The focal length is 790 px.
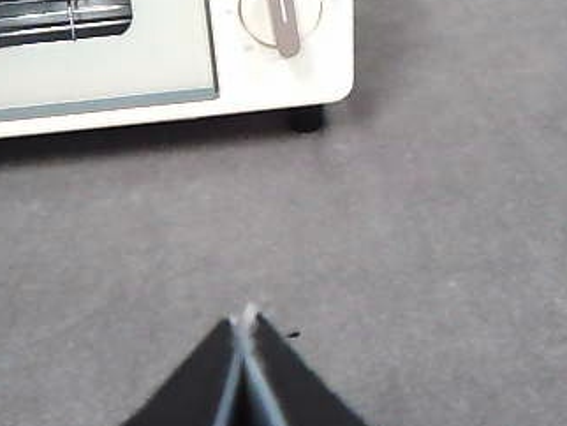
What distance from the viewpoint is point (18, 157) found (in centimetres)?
39.8

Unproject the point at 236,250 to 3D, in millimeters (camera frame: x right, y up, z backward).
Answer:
(-20, -16, -333)

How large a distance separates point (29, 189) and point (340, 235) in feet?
0.496

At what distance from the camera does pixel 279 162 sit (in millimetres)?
385

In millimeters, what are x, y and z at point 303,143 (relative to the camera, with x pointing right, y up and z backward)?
(10, 35, -398)

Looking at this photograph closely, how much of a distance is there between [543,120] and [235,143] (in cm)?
15.6

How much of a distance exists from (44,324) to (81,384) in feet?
0.118

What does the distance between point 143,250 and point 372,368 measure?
11.2 centimetres

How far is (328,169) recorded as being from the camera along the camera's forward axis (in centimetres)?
37.9

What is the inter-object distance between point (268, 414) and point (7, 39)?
0.292 metres

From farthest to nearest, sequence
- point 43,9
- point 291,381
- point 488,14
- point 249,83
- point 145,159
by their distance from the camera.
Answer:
point 488,14 → point 145,159 → point 249,83 → point 43,9 → point 291,381

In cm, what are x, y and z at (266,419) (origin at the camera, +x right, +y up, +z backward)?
(-0.2, -2.6, -9.9)

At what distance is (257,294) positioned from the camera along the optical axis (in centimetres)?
31.1

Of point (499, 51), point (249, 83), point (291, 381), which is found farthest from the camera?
point (499, 51)

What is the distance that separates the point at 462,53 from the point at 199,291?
0.246 m

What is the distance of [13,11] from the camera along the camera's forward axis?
0.337m

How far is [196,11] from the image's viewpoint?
344mm

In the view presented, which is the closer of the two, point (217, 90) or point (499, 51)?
point (217, 90)

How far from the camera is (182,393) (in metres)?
0.100

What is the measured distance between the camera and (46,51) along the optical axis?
0.348m

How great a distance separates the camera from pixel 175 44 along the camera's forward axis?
35.2 centimetres

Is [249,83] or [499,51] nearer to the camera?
[249,83]

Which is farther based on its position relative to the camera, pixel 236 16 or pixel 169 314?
pixel 236 16
